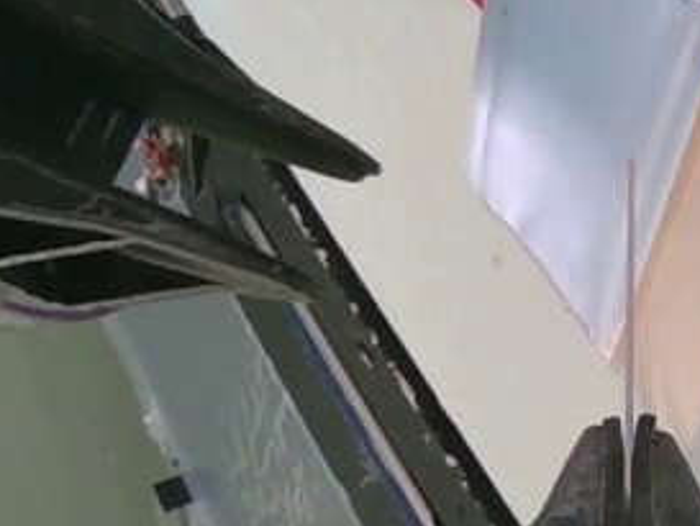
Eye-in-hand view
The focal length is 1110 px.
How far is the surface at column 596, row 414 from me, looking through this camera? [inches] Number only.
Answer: 11.3
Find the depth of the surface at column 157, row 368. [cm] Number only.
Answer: 94.3
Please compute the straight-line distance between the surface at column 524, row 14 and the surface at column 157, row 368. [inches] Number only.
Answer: 28.9
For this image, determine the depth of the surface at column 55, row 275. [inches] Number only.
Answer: 11.0
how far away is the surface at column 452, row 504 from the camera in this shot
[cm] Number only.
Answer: 40.4
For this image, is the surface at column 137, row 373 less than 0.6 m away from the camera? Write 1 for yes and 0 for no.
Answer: 0
